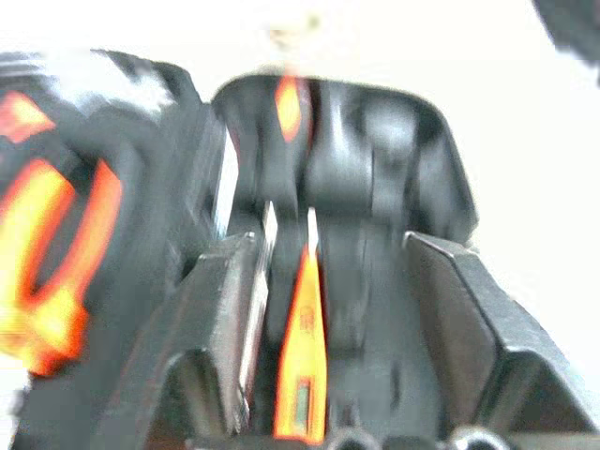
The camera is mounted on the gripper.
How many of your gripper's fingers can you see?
Two

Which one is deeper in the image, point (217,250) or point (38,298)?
point (38,298)

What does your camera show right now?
My gripper is above a black molded case holding a slim orange screwdriver-like tool, with a blurry orange-handled tool on the left and a bright white background.

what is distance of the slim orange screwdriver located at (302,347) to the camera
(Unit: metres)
0.139 metres

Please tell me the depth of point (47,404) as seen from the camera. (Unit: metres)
0.121 metres

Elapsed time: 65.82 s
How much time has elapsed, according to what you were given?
The elapsed time is 65.82 s.

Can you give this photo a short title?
Orange tools in a black case

